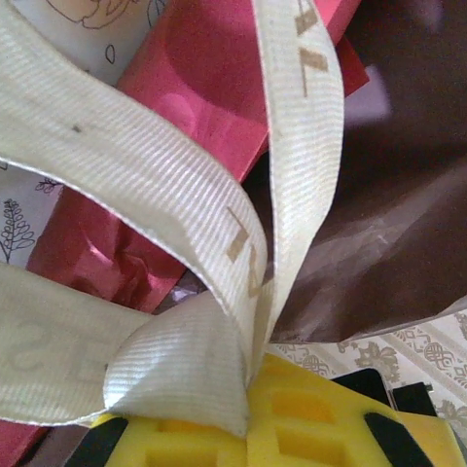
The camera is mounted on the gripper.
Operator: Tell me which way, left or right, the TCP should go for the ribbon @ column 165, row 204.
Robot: left
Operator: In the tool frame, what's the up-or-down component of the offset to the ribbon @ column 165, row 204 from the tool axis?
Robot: up: 49 mm
